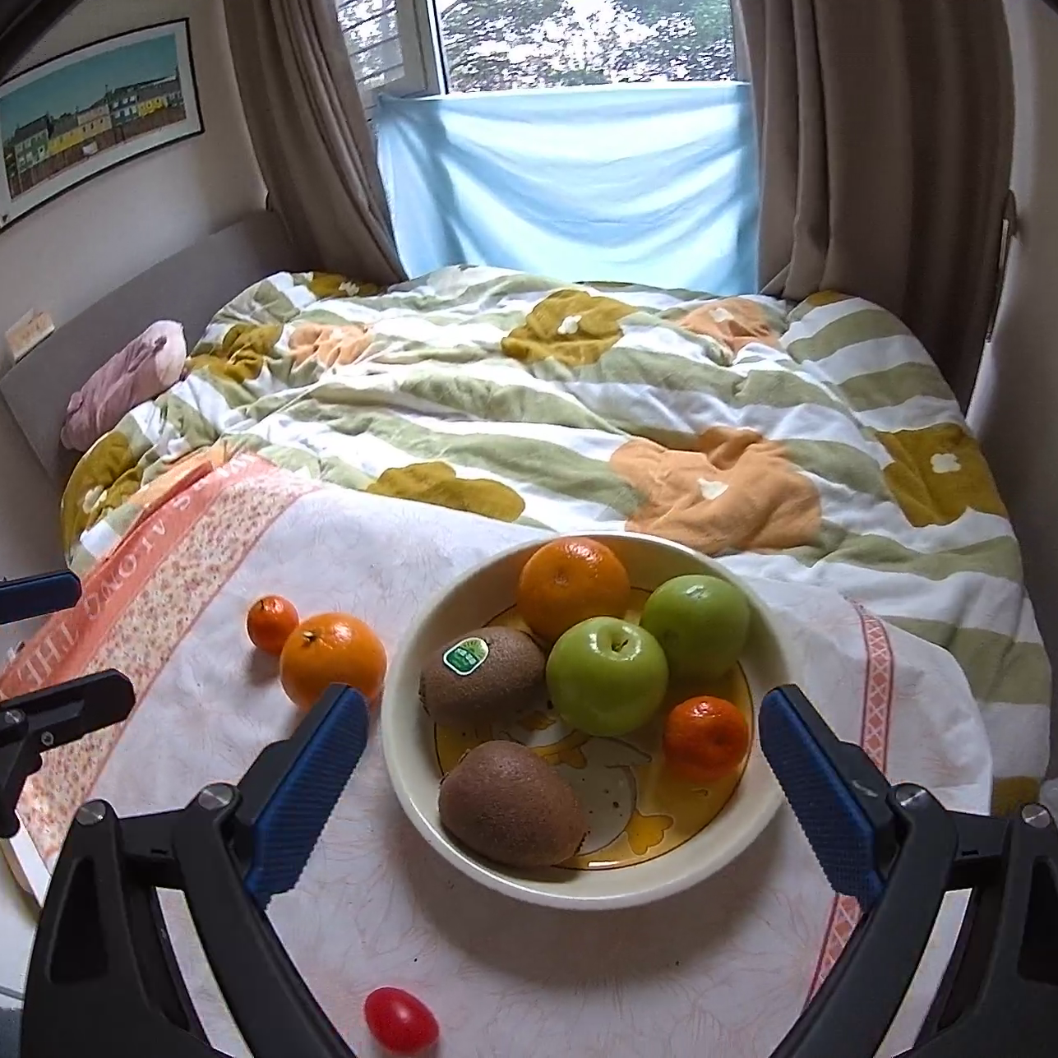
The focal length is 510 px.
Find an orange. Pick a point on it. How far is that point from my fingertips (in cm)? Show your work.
Where the fingertips would meet: pixel (564, 690), depth ≈ 12.9 cm
Orange: pixel (575, 580), depth ≈ 24.6 cm
Forward = object depth - fingertip depth = 24.6 - 12.9 = 11.7 cm
Right of the fingertips ≈ 0.6 cm
Down from the fingertips ≈ -2.2 cm
Total distance = sqrt(forward^2 + right^2 + down^2) = sqrt(11.7^2 + 0.6^2 + (-2.2)^2) = 11.9 cm
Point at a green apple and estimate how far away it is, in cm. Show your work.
Location: (607, 670)
Edge pixels: (546, 676), (667, 676)
Size in pixels = 667 - 546 = 121 px
Actual size ≈ 5.3 cm
Distance = focal length * actual size / size in pixels = 510 * 5.3 / 121 = 22.3 cm
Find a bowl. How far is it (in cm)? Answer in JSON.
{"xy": [680, 833], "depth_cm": 19.6}
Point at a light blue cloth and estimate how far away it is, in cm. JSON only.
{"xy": [589, 183], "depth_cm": 112.8}
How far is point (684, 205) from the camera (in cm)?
108.8
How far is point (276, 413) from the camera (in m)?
0.908
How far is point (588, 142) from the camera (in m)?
1.037
